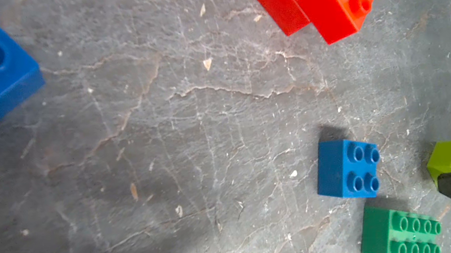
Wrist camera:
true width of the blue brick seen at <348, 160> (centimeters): 3.7
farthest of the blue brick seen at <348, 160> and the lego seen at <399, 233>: lego
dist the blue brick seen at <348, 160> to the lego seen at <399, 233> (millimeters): 69
